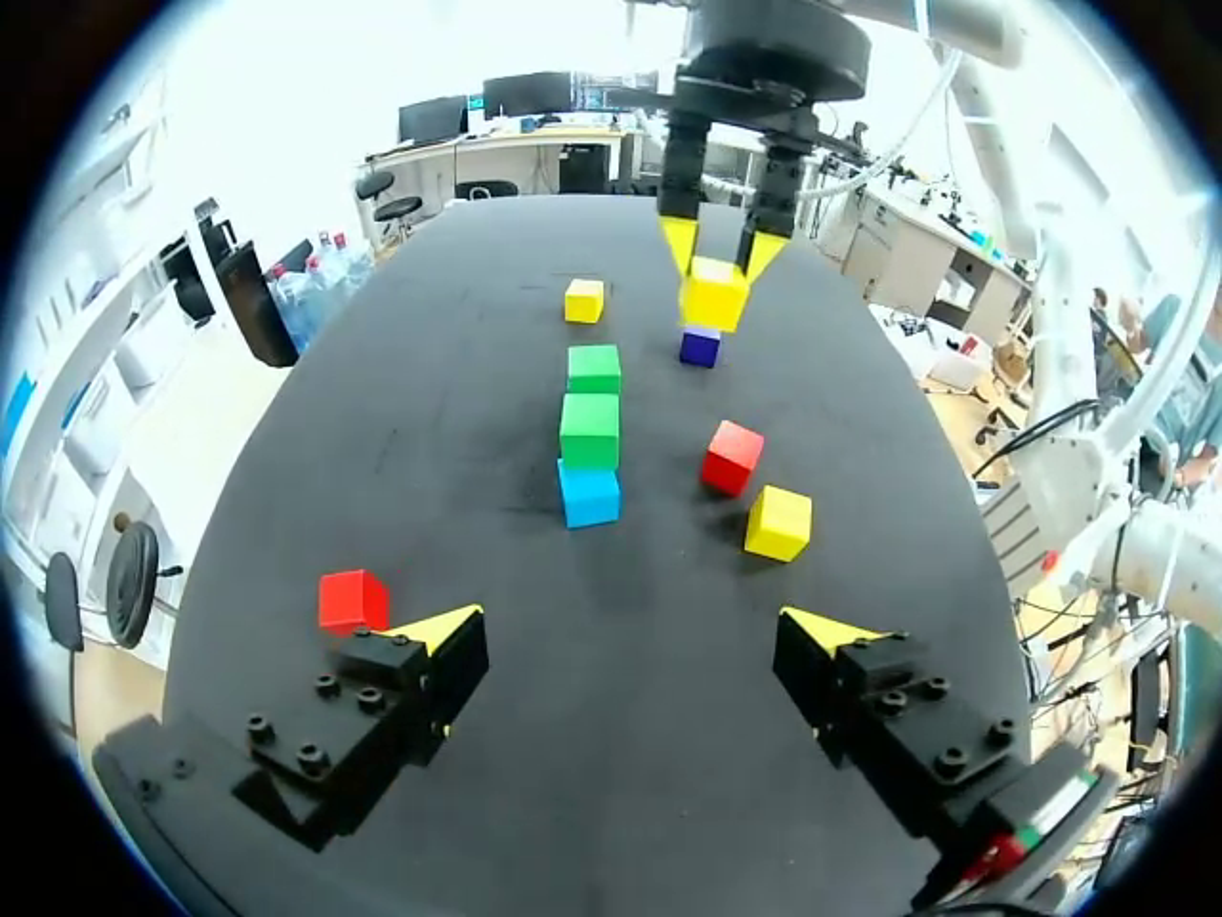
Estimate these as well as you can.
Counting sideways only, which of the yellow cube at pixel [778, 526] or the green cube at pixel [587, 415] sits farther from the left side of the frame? the yellow cube
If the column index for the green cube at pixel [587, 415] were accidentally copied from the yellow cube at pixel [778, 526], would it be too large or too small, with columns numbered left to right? too large
